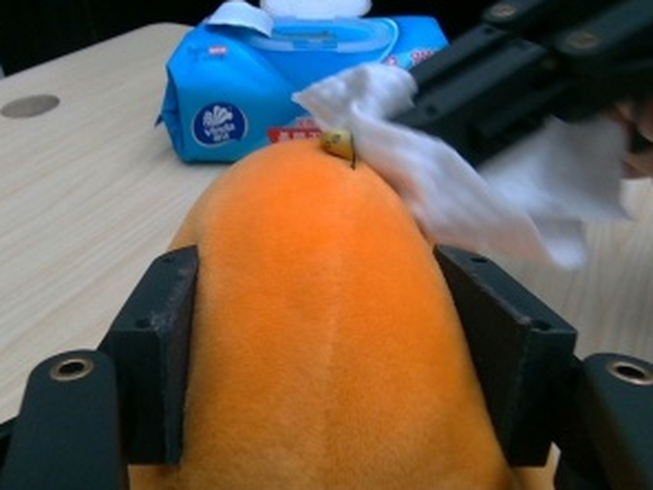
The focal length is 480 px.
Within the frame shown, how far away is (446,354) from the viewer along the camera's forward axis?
3.10 inches

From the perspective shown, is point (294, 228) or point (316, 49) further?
point (316, 49)

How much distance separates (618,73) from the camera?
0.118 metres

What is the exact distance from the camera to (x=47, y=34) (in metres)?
1.618

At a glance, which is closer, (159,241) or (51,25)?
(159,241)

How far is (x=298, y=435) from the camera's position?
0.066 metres

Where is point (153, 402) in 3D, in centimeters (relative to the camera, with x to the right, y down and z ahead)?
(-2.5, 2.3, 6.6)

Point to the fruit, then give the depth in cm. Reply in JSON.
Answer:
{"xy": [325, 347], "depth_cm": 7.3}

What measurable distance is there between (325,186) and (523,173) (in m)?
0.064

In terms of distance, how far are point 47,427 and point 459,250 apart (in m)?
0.077

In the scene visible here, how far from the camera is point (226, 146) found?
312 millimetres

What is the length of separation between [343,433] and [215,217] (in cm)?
4.7

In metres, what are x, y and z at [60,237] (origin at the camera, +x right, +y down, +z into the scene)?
(-0.154, -0.005, 0.263)

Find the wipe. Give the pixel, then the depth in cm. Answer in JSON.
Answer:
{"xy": [459, 184], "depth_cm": 11.7}

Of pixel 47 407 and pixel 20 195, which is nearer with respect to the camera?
pixel 47 407

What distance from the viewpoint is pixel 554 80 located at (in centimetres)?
12.2

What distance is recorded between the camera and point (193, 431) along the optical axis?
0.071 metres

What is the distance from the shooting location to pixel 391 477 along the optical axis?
6.6 cm

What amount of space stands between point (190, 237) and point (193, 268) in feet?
0.044
